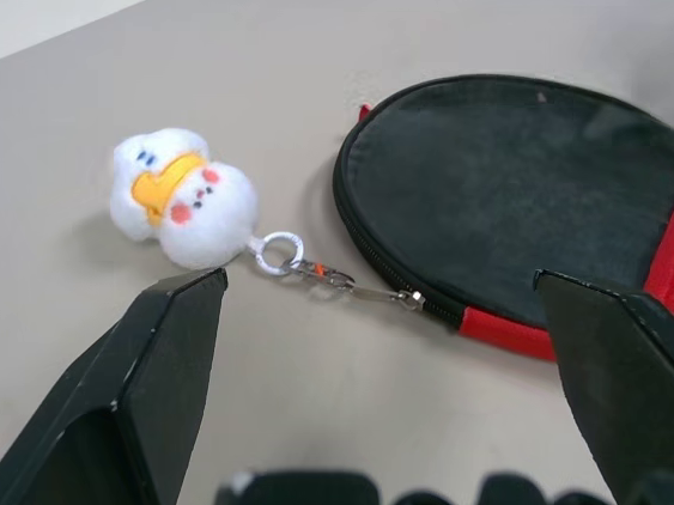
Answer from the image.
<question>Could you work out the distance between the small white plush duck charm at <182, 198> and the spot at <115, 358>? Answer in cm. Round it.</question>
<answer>About 13 cm.</answer>
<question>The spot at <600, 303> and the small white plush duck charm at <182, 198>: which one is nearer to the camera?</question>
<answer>the spot at <600, 303></answer>
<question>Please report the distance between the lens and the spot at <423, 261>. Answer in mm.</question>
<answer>Depth: 197 mm.</answer>
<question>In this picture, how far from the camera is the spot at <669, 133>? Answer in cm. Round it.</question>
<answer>The spot at <669, 133> sits about 24 cm away.</answer>
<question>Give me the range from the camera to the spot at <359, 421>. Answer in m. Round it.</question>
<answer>Roughly 0.17 m.</answer>
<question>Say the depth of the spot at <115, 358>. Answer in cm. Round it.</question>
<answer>Looks like 6 cm.</answer>
